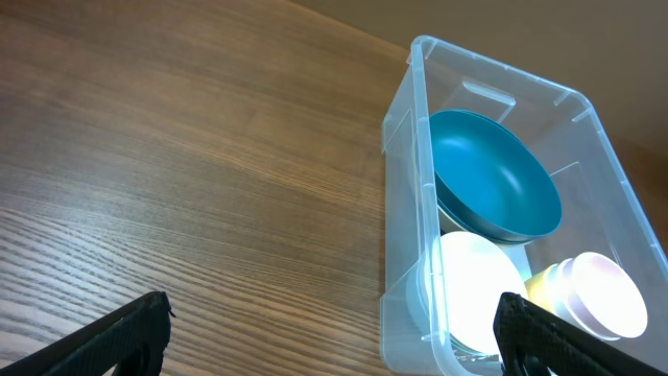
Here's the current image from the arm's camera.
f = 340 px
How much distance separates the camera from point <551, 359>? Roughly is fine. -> Looks like 7 cm.
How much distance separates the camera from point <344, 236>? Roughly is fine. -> Looks like 40 cm.
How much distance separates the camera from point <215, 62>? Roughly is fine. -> Looks like 48 cm.
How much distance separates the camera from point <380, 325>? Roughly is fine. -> Looks like 35 cm.
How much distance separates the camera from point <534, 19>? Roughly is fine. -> Looks like 56 cm.
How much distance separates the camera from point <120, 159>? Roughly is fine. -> Looks like 36 cm.
